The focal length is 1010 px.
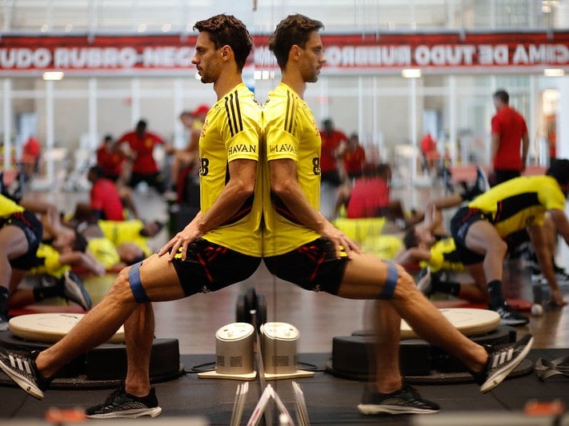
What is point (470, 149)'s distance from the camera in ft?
70.4

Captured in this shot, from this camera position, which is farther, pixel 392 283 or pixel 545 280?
pixel 545 280

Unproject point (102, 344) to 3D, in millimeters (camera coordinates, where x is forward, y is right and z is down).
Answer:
(4331, -778, 566)

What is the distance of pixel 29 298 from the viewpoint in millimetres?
6151

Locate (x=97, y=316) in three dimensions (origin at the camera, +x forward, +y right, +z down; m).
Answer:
(3.31, -0.61, 0.34)

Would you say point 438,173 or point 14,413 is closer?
point 14,413

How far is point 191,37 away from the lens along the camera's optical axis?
13.4 meters

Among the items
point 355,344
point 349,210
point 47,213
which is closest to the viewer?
point 355,344

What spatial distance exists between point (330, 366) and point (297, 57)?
1611 millimetres

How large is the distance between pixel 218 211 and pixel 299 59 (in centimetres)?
59

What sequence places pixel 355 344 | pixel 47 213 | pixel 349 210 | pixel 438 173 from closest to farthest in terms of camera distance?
pixel 355 344 < pixel 349 210 < pixel 47 213 < pixel 438 173

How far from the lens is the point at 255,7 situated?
4.94 metres

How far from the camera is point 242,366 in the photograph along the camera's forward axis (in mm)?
4364

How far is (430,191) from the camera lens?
9.10 meters

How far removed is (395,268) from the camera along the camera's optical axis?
10.9 feet

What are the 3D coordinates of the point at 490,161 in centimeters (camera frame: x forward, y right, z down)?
(893, 183, -46)

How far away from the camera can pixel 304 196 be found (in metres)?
3.28

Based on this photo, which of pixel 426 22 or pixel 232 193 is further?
pixel 426 22

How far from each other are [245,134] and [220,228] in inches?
12.7

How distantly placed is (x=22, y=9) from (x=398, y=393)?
1257 centimetres

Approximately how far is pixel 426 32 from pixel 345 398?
29.9 ft

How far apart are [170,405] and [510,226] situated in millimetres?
2921

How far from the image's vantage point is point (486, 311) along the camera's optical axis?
4.67 meters
